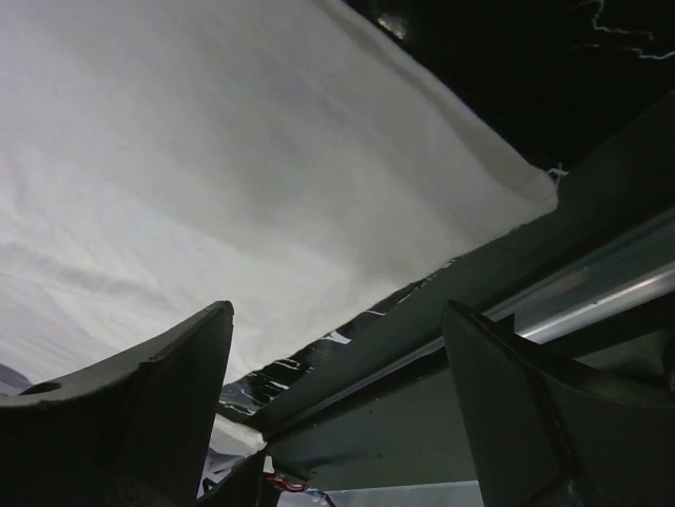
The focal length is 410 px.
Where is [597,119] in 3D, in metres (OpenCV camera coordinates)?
(0.056, -0.030, 0.090)

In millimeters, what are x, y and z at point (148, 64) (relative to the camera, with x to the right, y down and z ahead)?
(-53, -53, 111)

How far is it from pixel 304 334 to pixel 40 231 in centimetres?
14.4

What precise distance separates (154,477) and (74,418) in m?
0.034

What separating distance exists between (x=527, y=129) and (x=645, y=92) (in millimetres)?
23

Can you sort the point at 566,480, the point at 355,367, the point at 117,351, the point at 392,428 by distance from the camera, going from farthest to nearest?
the point at 117,351 → the point at 392,428 → the point at 355,367 → the point at 566,480

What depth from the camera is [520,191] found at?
0.110 meters

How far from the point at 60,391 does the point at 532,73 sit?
110mm

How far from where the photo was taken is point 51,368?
18.28 inches

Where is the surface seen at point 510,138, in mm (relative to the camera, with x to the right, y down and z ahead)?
(41, -29, 99)

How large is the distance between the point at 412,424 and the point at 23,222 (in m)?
0.247

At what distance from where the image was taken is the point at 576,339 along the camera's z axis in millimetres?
147

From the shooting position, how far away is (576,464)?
65 millimetres

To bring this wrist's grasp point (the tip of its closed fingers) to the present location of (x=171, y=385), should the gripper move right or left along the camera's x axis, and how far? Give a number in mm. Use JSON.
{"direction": "left", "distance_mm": 38}

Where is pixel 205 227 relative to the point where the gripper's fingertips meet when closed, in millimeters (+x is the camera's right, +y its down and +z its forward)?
(-52, -31, 14)

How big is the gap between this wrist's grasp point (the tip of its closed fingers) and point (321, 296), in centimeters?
3.1

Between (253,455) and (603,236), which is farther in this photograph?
(253,455)

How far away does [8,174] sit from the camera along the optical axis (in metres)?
0.174

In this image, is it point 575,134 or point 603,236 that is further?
point 603,236

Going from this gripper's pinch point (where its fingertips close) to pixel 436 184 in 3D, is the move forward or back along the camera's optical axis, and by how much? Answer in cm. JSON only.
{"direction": "back", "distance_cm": 3.3}

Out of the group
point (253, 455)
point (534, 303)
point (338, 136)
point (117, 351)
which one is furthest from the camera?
point (253, 455)

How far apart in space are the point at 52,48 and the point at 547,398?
0.153 metres

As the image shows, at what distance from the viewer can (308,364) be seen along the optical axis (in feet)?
0.804

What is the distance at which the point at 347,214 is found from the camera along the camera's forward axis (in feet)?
0.447

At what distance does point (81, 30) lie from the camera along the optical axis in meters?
0.108

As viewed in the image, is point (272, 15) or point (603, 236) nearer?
point (272, 15)

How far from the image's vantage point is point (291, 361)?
9.81 inches
